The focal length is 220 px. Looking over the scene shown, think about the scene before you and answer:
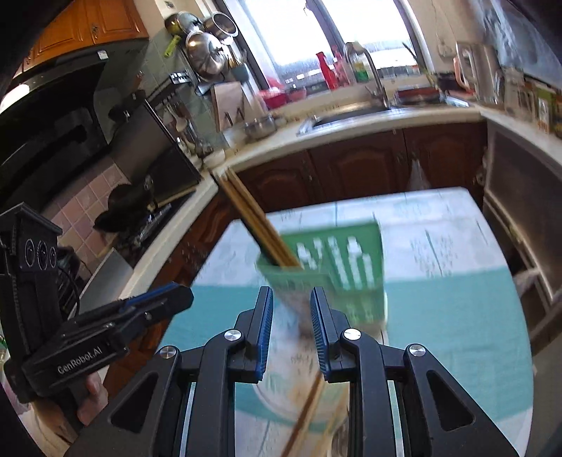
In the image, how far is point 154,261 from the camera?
528 millimetres

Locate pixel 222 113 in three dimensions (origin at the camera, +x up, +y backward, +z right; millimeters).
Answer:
(670, -935, -333)

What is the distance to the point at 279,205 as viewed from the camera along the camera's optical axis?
982 millimetres

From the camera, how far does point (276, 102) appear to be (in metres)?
1.171

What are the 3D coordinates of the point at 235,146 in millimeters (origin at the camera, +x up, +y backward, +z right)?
(533, -1084, -287)

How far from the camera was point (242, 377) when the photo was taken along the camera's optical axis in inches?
2.82

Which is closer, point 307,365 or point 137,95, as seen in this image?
point 307,365

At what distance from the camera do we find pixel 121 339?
0.307 feet

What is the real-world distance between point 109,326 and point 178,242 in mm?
598

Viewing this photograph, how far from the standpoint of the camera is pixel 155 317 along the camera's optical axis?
0.429 ft

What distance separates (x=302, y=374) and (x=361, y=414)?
25.4 centimetres

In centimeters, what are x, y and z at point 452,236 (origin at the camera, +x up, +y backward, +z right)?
(1.5, -32.0, 30.3)

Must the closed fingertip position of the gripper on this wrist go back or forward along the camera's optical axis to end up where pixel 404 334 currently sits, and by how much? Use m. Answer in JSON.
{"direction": "forward", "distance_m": 0.120}

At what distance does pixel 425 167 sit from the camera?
2.345ft

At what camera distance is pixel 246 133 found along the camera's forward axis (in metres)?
1.092

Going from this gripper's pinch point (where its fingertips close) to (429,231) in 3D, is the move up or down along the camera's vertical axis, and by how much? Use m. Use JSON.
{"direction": "up", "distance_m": 0.060}

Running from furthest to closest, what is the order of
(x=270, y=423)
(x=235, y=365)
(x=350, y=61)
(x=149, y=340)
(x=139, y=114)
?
(x=350, y=61), (x=139, y=114), (x=149, y=340), (x=270, y=423), (x=235, y=365)

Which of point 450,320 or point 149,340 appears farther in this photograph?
point 149,340

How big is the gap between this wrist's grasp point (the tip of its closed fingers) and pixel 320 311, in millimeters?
30

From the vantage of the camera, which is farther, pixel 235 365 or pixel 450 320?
pixel 450 320

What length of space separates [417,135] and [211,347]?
89.3 cm

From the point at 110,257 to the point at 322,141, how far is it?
0.822 metres

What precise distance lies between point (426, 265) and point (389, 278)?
2.73 inches

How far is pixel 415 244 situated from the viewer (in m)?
0.349

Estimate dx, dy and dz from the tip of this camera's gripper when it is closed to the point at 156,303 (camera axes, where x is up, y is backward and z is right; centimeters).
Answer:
(-0.7, -0.7, -9.8)

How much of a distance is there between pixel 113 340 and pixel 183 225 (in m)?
0.625

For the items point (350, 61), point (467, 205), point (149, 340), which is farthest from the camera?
point (350, 61)
